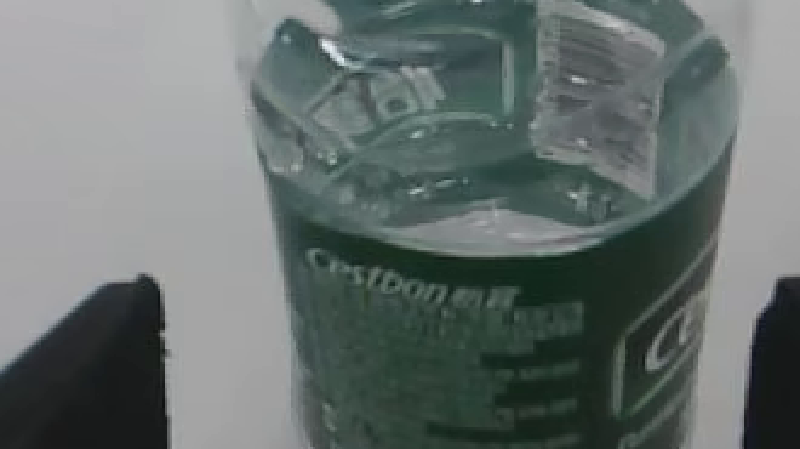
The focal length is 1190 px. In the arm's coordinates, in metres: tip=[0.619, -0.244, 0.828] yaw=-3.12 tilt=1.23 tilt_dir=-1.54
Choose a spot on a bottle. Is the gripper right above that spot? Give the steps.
Bottle: at (493, 265)
Going straight down, the gripper lands at: (449, 439)
Offset right in the image: about 0.005 m
Offset up in the image: about 0.005 m
Image right, in the arm's axes = (cos(yaw), sin(yaw)) = (cos(-3.12), sin(-3.12)) = (-1.000, -0.022)
Image up, in the arm's axes = (-sin(yaw), cos(yaw)) = (0.022, -1.000)
Move = offset right * image right + offset up * image up = 0.005 * (-1.000, -0.022) + 0.005 * (0.022, -1.000) = (-0.005, -0.005) m
Target = tip + move = (0.619, -0.244) + (-0.005, -0.005) = (0.614, -0.249) m
Length of the move = sqrt((-0.005)^2 + (-0.005)^2) = 0.007 m
Lined up (within 0.02 m)? 0.007 < 0.02, so yes
